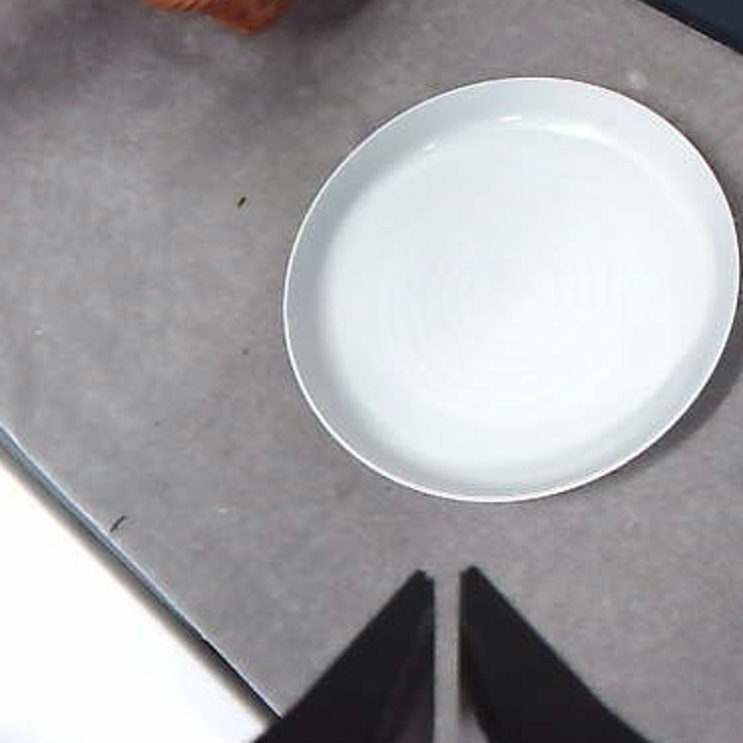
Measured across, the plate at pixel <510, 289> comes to 18.6 cm.
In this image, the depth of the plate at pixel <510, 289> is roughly 37.5 cm.
